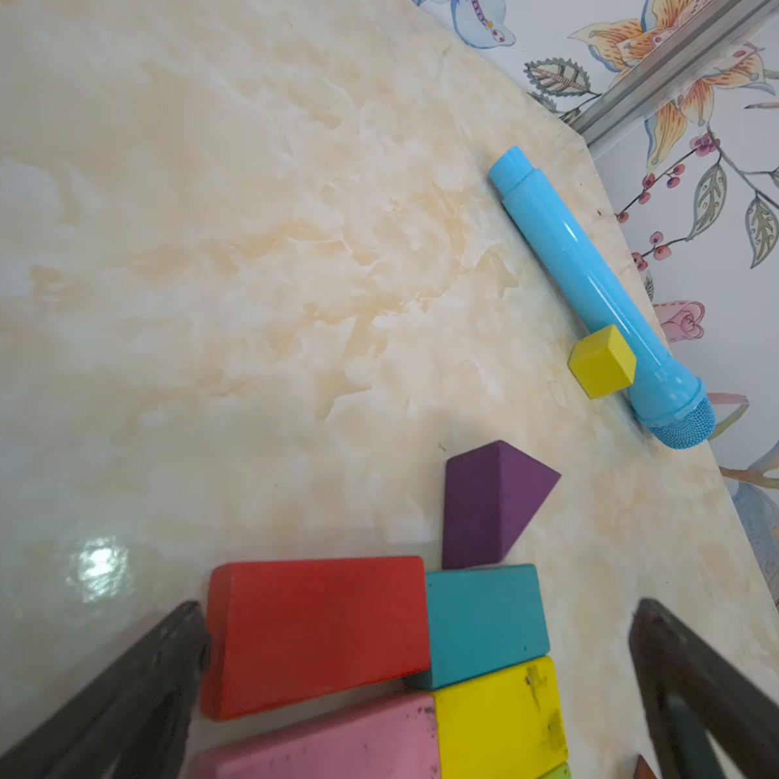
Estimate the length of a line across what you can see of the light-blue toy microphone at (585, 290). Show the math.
Physical span ~ 23.0 cm
Edges: (492, 168), (702, 442)
Span in pixels = sqrt((702 - 492)**2 + (442 - 168)**2) = 345 px
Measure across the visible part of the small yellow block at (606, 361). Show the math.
Physical span ~ 3.8 cm
Edges: (576, 379), (630, 349)
Span in pixels = sqrt((630 - 576)**2 + (379 - 349)**2) = 62 px
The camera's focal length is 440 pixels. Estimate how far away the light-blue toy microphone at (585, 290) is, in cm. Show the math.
Depth = focal length * physical span / span in pixels = 440 * 23.0 / 345 = 29.3 cm
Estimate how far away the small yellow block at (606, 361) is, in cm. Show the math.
Depth = focal length * physical span / span in pixels = 440 * 3.8 / 62 = 27.0 cm
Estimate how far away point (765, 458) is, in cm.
45.1
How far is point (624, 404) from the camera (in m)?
0.33
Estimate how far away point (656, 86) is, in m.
0.50
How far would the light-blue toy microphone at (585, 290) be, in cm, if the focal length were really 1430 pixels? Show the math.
Depth = focal length * physical span / span in pixels = 1430 * 23.0 / 345 = 95.3 cm
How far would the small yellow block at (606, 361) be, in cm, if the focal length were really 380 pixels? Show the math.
Depth = focal length * physical span / span in pixels = 380 * 3.8 / 62 = 23.3 cm
